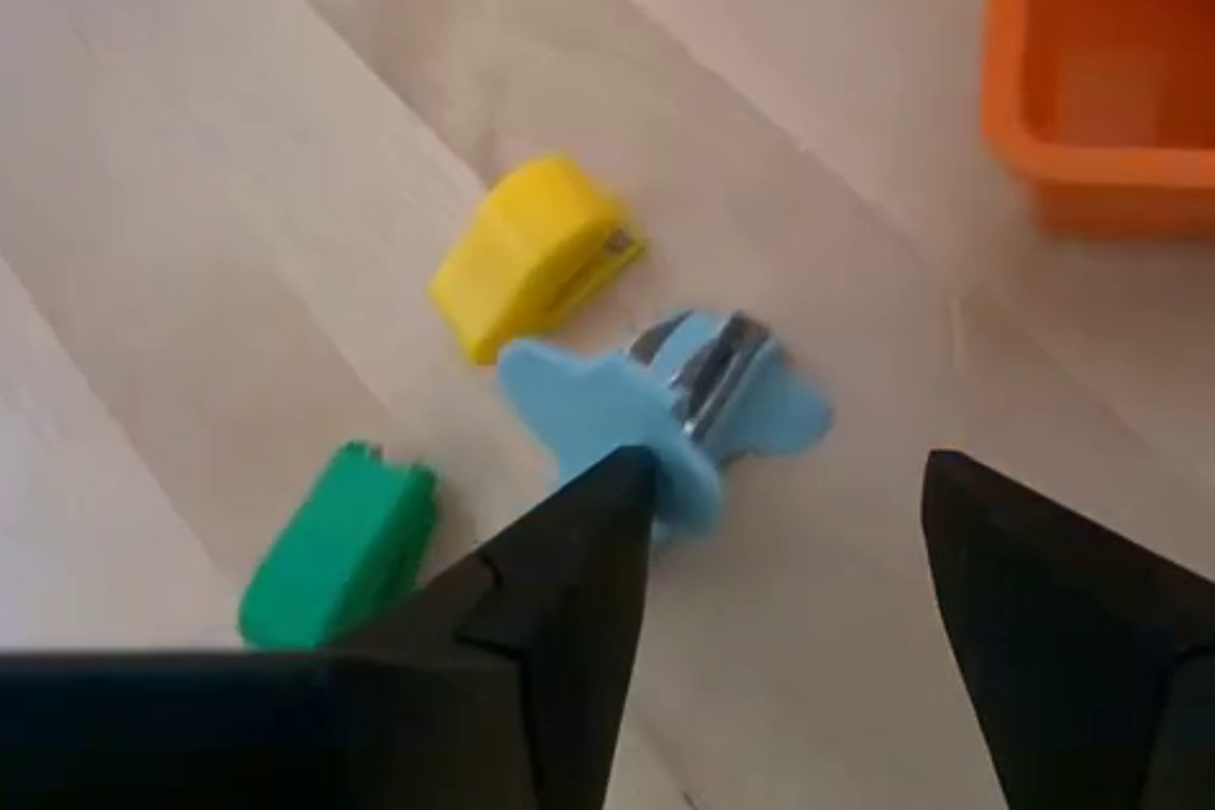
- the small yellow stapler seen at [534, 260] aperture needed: 2.6 centimetres
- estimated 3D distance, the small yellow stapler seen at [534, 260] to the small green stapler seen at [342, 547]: 5.6 centimetres
